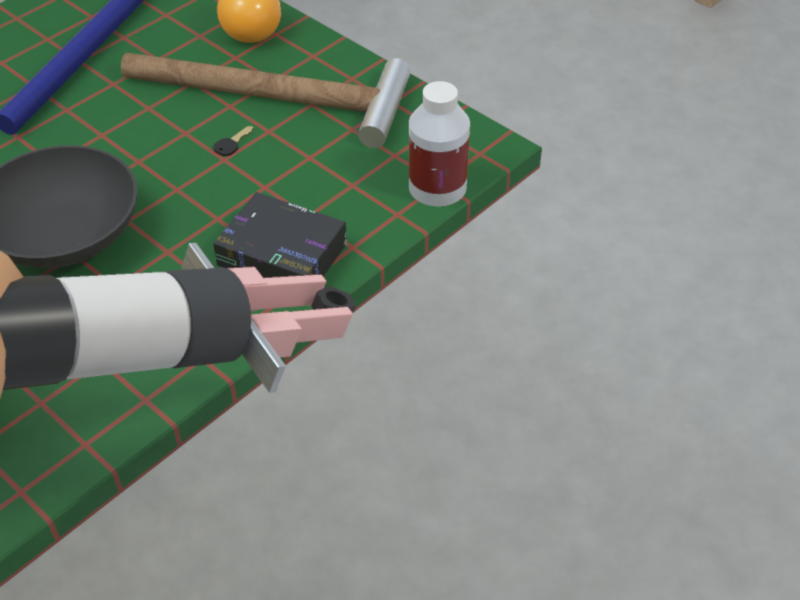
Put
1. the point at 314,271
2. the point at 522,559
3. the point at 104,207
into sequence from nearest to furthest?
1. the point at 314,271
2. the point at 104,207
3. the point at 522,559

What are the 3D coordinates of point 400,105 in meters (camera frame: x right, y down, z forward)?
(0.001, -0.195, 1.135)

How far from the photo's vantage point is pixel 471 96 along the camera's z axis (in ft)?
8.716

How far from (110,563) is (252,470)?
11.03 inches

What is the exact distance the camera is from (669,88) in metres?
2.674

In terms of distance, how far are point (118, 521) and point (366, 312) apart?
618mm

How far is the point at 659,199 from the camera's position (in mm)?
2416

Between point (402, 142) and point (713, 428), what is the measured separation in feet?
3.737

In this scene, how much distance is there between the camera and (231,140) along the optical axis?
109.4 centimetres

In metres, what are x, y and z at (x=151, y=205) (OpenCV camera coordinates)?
(-0.228, -0.087, 1.038)

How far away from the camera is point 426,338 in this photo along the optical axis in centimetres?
215.8

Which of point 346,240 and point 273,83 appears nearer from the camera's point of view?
point 346,240

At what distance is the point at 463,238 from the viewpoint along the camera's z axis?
2.339 metres

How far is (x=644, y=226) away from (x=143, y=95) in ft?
4.720

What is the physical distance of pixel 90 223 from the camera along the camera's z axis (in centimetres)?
101.6

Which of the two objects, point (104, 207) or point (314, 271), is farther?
point (104, 207)

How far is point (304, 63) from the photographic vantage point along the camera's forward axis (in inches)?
46.55
